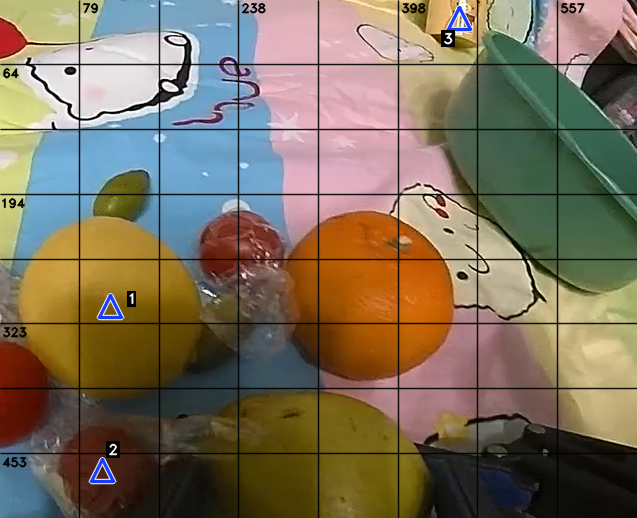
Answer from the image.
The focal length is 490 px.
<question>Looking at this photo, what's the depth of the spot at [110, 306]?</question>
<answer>123 millimeters.</answer>
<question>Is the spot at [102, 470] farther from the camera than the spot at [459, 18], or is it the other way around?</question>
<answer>The spot at [459, 18].</answer>
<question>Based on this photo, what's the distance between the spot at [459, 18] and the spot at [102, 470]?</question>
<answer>580 millimeters.</answer>
